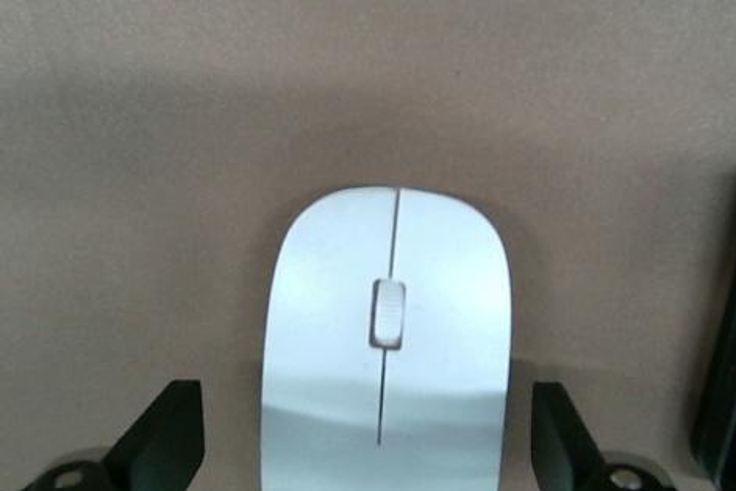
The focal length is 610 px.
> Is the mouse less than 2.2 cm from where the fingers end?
No
